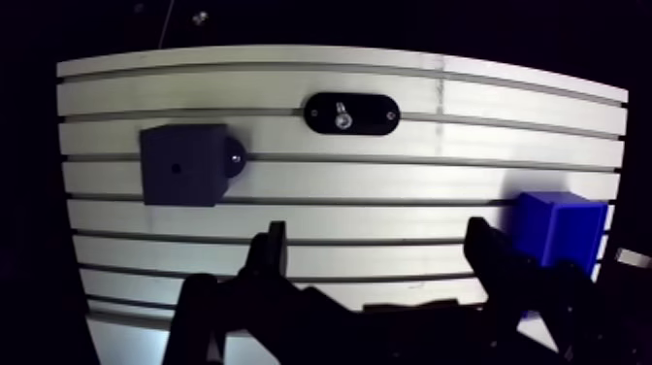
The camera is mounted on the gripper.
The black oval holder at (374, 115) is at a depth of 39 cm.
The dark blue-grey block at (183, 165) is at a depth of 34 cm.
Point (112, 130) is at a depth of 40 cm.
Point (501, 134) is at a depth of 41 cm.
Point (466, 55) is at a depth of 39 cm.
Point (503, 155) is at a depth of 42 cm.
